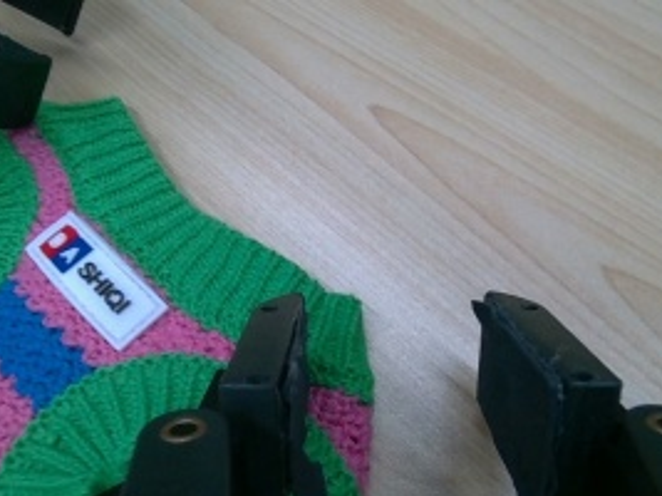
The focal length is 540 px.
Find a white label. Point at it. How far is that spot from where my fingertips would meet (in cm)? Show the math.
Where the fingertips would meet: pixel (391, 328), depth ~ 11.2 cm
White label: pixel (107, 291), depth ~ 11.9 cm
Ahead = object depth - fingertip depth = 11.9 - 11.2 = 0.7 cm
Right of the fingertips ~ -6.2 cm
Down from the fingertips ~ -0.8 cm
Distance = sqrt(ahead**2 + right**2 + down**2) = sqrt(0.7**2 + (-6.2)**2 + (-0.8)**2) = 6.3 cm
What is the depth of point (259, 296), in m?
0.11
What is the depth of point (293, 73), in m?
0.16
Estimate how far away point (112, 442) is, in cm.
9.4
